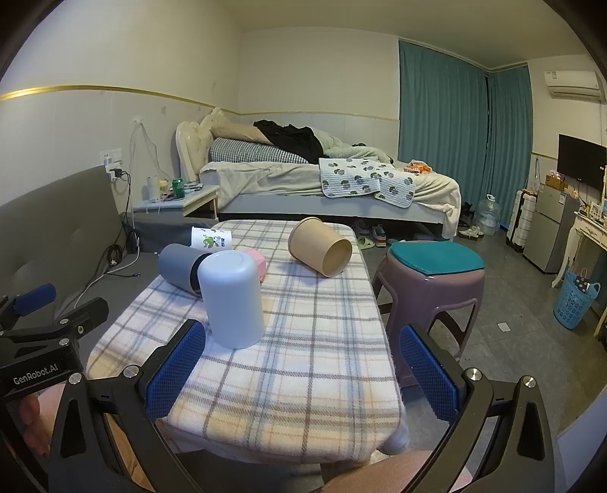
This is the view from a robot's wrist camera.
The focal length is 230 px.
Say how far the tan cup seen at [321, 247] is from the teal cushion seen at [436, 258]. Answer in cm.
About 39.7 centimetres.
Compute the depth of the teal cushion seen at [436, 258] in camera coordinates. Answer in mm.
About 580 millimetres.
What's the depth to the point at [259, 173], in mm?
About 1530 millimetres.
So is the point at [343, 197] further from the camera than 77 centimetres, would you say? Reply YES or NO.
YES.
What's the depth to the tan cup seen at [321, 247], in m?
About 0.381 metres.
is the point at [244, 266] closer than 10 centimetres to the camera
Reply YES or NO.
NO.
